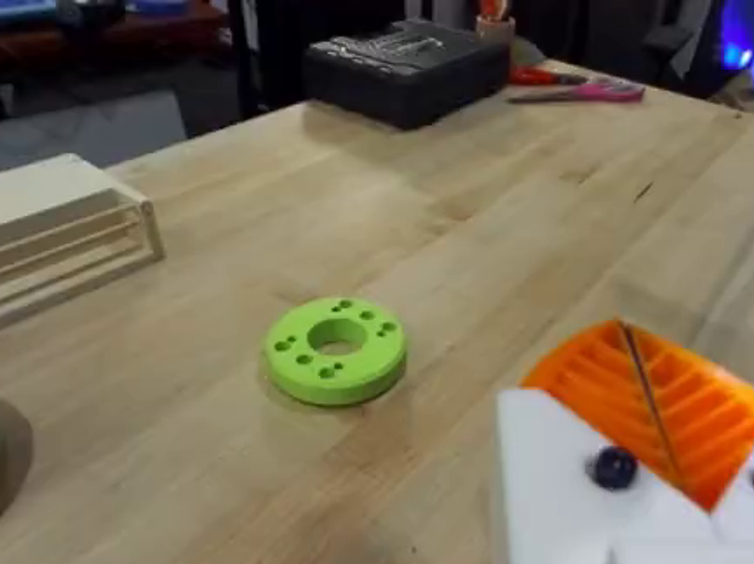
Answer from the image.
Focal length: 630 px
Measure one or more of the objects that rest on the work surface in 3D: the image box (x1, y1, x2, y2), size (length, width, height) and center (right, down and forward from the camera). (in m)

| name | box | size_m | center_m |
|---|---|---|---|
| green round disc | [263, 298, 406, 406] | [0.086, 0.084, 0.021] | [-0.026, 0.047, 0.414] |

